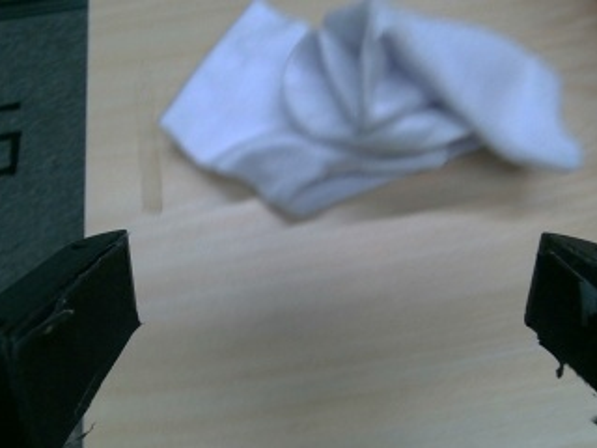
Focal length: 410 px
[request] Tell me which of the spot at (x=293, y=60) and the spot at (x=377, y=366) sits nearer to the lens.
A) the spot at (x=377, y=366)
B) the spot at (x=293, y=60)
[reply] A
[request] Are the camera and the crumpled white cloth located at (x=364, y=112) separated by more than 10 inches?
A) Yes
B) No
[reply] B
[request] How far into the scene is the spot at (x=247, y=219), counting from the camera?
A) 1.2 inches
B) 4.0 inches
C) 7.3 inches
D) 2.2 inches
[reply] C
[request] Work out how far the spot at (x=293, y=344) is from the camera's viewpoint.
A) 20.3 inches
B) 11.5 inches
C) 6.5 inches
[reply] C
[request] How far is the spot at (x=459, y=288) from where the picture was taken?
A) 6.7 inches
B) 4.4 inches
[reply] A
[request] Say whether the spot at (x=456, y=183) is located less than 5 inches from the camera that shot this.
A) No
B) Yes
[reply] A
